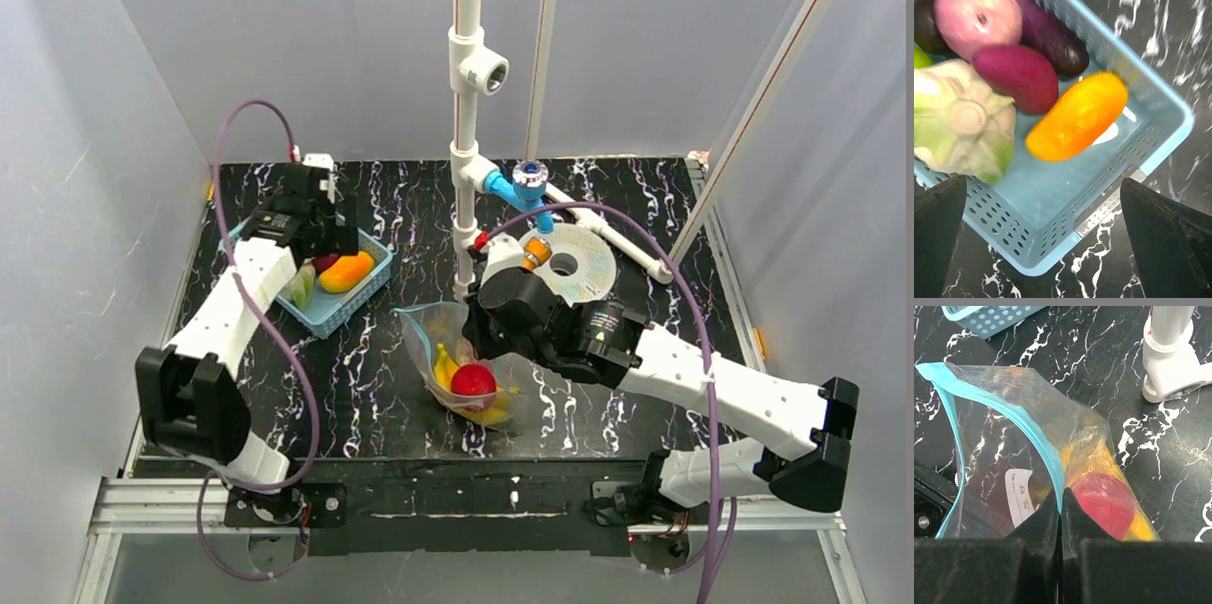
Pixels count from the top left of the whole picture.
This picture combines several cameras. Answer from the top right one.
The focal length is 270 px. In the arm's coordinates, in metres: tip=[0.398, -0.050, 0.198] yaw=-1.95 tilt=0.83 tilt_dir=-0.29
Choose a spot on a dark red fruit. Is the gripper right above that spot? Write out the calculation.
Dark red fruit: pixel (1021, 76)
Going straight down, the gripper lands at: (1054, 163)
Error right in the image ≈ -0.027 m
Error up in the image ≈ 0.079 m
Image right, in the arm's axes = (cos(yaw), sin(yaw)) = (cos(-1.95), sin(-1.95)) = (-0.370, -0.929)
Image up, in the arm's axes = (-sin(yaw), cos(yaw)) = (0.929, -0.370)
Move = error right × image right + error up × image up = -0.027 × (-0.370, -0.929) + 0.079 × (0.929, -0.370) = (0.083, -0.004) m
New position = tip + move = (0.398, -0.050) + (0.083, -0.004) = (0.481, -0.054) m
Length of the move = √(0.083² + (-0.004)²) = 0.083 m
Lined up (within 0.02 m)? 0.083 ≥ 0.02, so no
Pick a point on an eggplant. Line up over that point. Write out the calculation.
Eggplant: pixel (1052, 38)
Going straight down, the gripper lands at: (1054, 163)
Error right in the image ≈ -0.002 m
Error up in the image ≈ 0.124 m
Image right, in the arm's axes = (cos(yaw), sin(yaw)) = (cos(-1.95), sin(-1.95)) = (-0.370, -0.929)
Image up, in the arm's axes = (-sin(yaw), cos(yaw)) = (0.929, -0.370)
Move = error right × image right + error up × image up = -0.002 × (-0.370, -0.929) + 0.124 × (0.929, -0.370) = (0.116, -0.044) m
New position = tip + move = (0.398, -0.050) + (0.116, -0.044) = (0.514, -0.094) m
Length of the move = √(0.116² + (-0.044)²) = 0.124 m
Lined up already (within 0.02 m)? 0.124 ≥ 0.02, so no
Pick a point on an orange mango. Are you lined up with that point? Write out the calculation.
Orange mango: pixel (1076, 118)
Going straight down, the gripper lands at: (1054, 163)
Error right in the image ≈ 0.022 m
Error up in the image ≈ 0.044 m
Image right, in the arm's axes = (cos(yaw), sin(yaw)) = (cos(-1.95), sin(-1.95)) = (-0.370, -0.929)
Image up, in the arm's axes = (-sin(yaw), cos(yaw)) = (0.929, -0.370)
Move = error right × image right + error up × image up = 0.022 × (-0.370, -0.929) + 0.044 × (0.929, -0.370) = (0.033, -0.037) m
New position = tip + move = (0.398, -0.050) + (0.033, -0.037) = (0.431, -0.087) m
Length of the move = √(0.033² + (-0.037)²) = 0.050 m
Lined up (within 0.02 m)? 0.050 ≥ 0.02, so no
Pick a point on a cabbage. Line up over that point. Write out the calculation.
Cabbage: pixel (955, 121)
Going straight down, the gripper lands at: (1054, 163)
Error right in the image ≈ -0.084 m
Error up in the image ≈ 0.040 m
Image right, in the arm's axes = (cos(yaw), sin(yaw)) = (cos(-1.95), sin(-1.95)) = (-0.370, -0.929)
Image up, in the arm's axes = (-sin(yaw), cos(yaw)) = (0.929, -0.370)
Move = error right × image right + error up × image up = -0.084 × (-0.370, -0.929) + 0.040 × (0.929, -0.370) = (0.068, 0.063) m
New position = tip + move = (0.398, -0.050) + (0.068, 0.063) = (0.466, 0.013) m
Length of the move = √(0.068² + 0.063²) = 0.093 m
Lined up already (within 0.02 m)? 0.093 ≥ 0.02, so no
